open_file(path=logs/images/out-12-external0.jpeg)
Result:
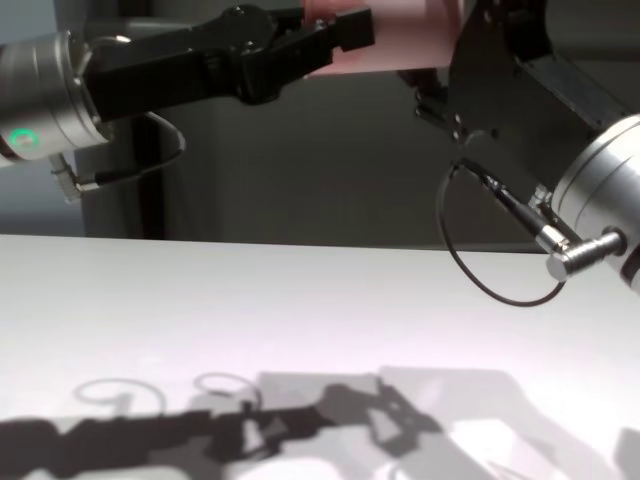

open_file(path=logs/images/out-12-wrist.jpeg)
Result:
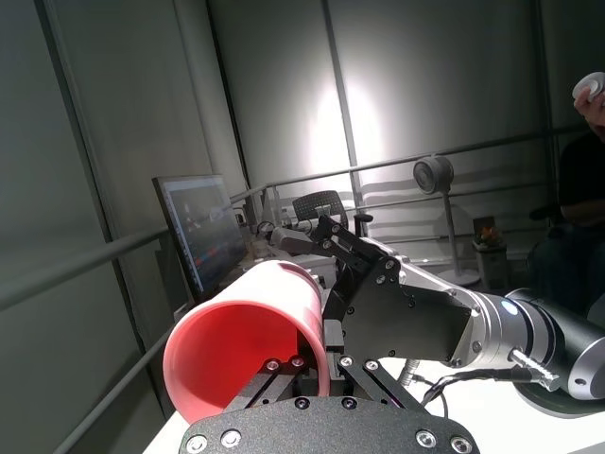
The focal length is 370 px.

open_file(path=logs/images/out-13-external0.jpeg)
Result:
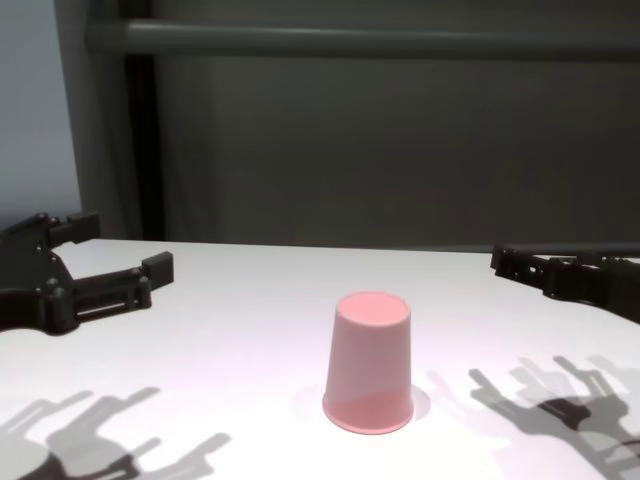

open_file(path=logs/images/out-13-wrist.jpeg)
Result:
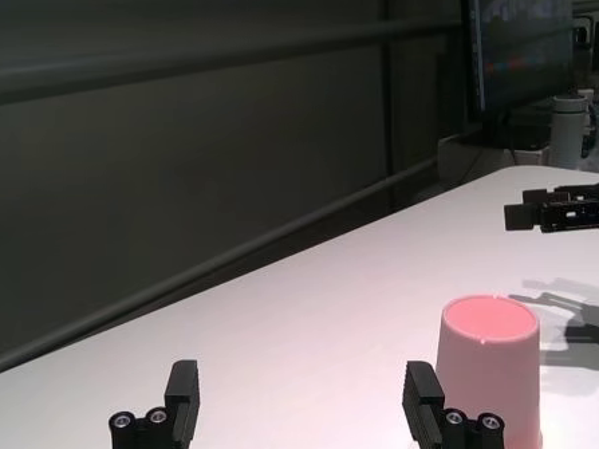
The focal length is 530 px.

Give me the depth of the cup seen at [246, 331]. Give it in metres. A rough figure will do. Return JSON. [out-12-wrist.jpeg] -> {"answer_m": 0.2}
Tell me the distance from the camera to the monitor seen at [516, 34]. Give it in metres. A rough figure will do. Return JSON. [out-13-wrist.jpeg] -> {"answer_m": 1.2}
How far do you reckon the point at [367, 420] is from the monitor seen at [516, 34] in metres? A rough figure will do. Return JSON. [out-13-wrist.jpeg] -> {"answer_m": 1.1}
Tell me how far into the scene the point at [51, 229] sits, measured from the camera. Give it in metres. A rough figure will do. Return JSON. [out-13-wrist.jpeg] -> {"answer_m": 0.9}
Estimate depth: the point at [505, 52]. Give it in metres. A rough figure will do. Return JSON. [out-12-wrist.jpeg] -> {"answer_m": 2.7}
